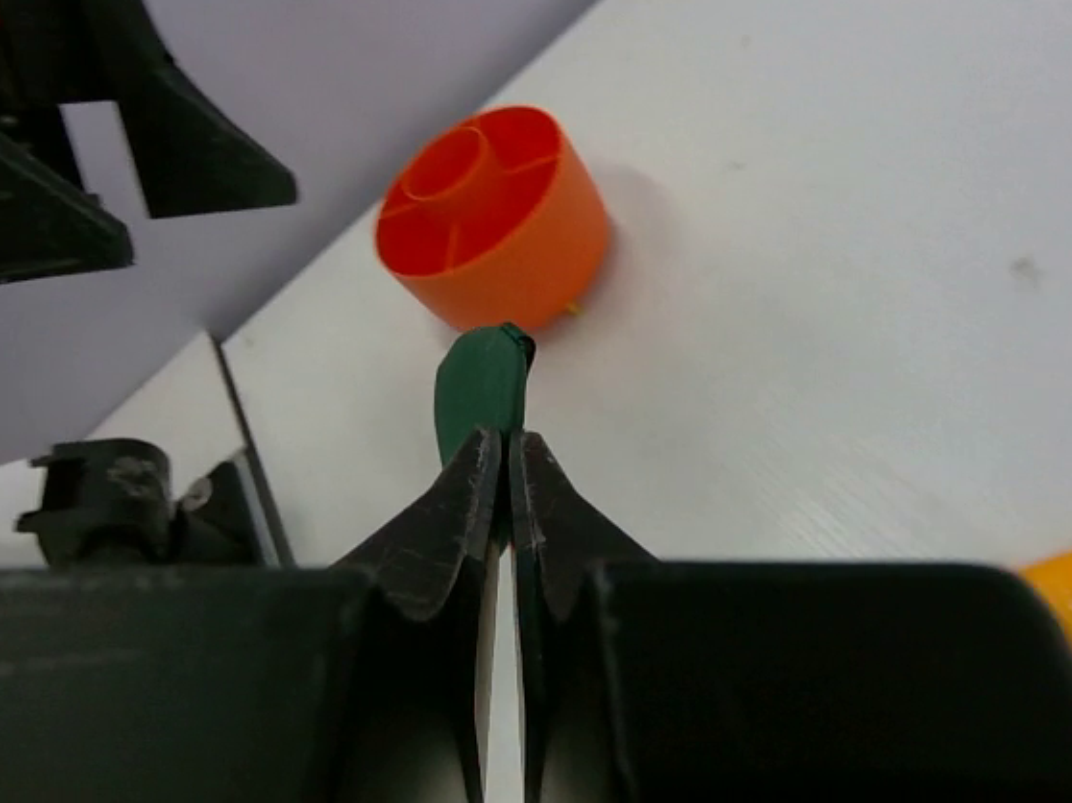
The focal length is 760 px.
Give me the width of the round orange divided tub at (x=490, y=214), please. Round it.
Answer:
about 5 inches
